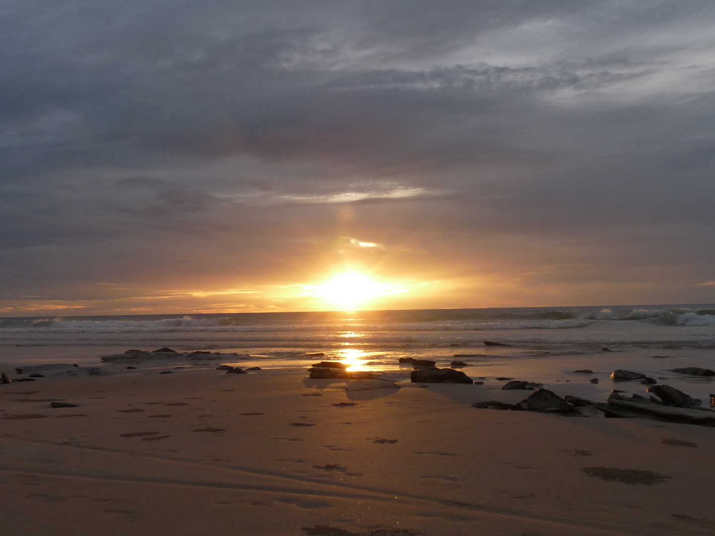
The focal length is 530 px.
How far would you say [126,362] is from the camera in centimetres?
1908

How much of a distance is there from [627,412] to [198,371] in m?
11.6

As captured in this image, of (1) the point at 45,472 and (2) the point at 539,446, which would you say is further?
(2) the point at 539,446

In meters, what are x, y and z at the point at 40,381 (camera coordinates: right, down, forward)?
(-7.77, 2.79, 12.91)

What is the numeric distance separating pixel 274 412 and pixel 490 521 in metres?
5.01

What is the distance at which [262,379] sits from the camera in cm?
1282

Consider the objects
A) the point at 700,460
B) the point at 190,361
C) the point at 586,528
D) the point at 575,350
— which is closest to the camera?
the point at 586,528

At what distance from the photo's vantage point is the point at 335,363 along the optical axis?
14.6 meters

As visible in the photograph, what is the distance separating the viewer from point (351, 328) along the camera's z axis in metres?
48.6

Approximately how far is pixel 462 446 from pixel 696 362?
562 inches

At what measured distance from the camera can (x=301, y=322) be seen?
218 feet

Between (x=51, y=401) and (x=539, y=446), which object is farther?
(x=51, y=401)

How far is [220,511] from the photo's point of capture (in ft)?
13.0

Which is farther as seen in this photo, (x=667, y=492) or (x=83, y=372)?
(x=83, y=372)

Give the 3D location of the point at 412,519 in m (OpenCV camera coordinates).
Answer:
(0.40, 1.81, 3.78)

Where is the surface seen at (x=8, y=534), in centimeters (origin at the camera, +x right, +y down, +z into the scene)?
(-234, 178, 352)

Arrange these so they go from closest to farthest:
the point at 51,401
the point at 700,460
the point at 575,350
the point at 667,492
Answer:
the point at 667,492 < the point at 700,460 < the point at 51,401 < the point at 575,350

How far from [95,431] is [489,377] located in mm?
9700

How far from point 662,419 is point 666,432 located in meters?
0.84

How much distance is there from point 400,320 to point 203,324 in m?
24.9

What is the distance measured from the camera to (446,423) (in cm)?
725

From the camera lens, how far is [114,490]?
174 inches

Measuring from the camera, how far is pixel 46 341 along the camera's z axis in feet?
119
